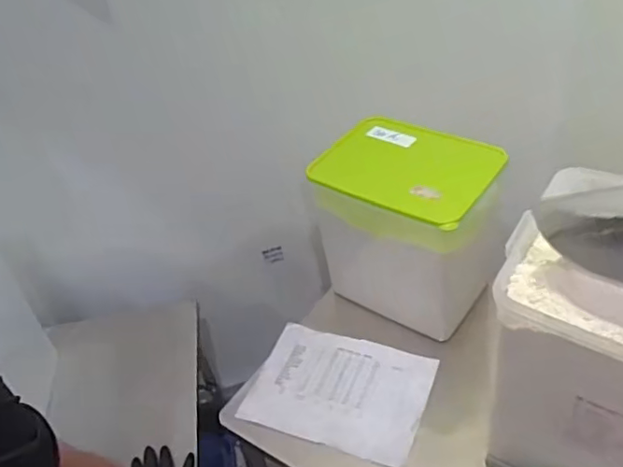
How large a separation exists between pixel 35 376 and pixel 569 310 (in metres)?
0.929

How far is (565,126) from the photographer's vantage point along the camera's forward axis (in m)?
1.533

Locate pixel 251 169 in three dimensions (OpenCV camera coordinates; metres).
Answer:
(-0.144, -0.155, 1.398)

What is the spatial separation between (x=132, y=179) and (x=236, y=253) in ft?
0.944

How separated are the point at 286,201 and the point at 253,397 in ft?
1.886

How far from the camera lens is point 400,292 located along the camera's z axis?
105.8 centimetres

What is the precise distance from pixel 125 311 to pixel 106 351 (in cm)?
8.9

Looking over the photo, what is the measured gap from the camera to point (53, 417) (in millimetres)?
1083

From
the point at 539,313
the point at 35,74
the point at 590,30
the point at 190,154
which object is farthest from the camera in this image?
the point at 590,30

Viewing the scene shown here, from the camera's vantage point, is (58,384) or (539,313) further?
(58,384)

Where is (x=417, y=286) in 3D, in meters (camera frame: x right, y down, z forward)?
(0.191, 0.095, 1.022)

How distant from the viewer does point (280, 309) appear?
1.416 m

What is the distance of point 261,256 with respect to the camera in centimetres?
138.8

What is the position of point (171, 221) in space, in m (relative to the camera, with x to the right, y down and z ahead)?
(-0.310, -0.026, 1.296)

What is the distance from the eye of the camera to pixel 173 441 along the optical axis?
3.442 ft

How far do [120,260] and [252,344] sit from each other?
14.69 inches

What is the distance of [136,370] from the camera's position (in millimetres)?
1229

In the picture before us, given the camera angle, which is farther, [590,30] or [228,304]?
[590,30]

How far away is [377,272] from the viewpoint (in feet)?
3.515

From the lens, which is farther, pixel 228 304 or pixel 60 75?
pixel 228 304

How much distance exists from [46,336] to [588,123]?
1.467m

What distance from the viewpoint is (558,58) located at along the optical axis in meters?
1.607

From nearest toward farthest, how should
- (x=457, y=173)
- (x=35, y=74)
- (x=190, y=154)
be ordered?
(x=457, y=173) < (x=35, y=74) < (x=190, y=154)
